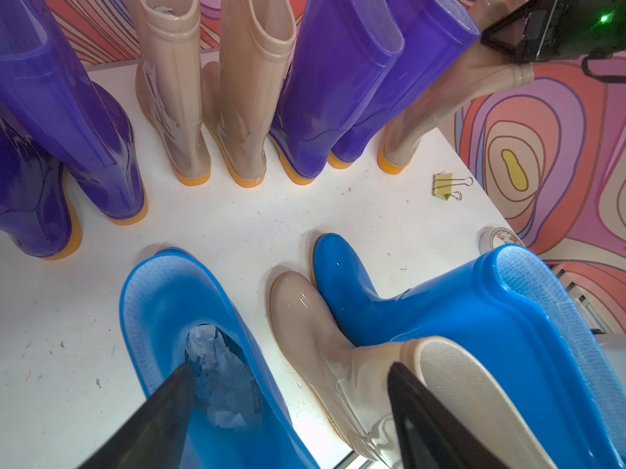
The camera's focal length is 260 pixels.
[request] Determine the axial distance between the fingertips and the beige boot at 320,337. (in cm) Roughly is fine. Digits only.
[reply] 18
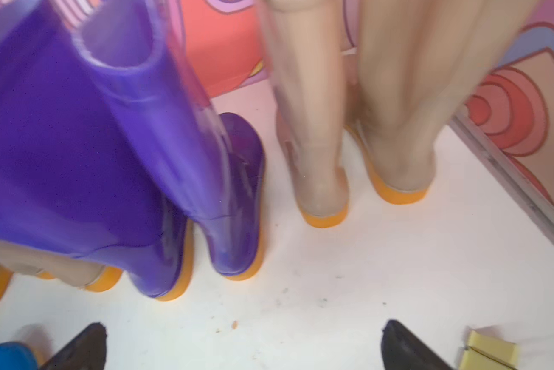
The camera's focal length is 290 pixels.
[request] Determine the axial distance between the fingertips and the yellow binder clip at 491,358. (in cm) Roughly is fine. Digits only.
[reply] 8
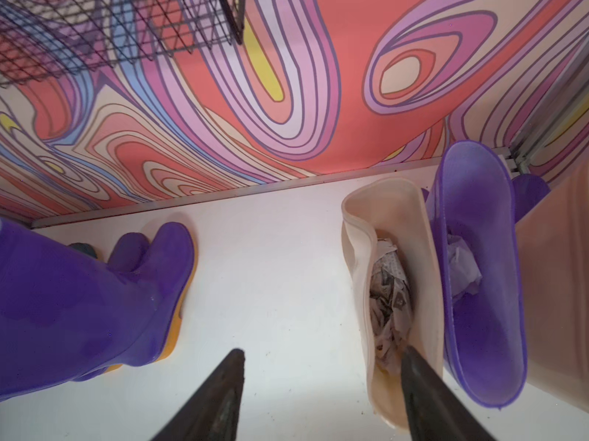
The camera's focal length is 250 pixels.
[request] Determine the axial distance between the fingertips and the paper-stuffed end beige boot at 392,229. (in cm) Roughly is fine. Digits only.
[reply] 15
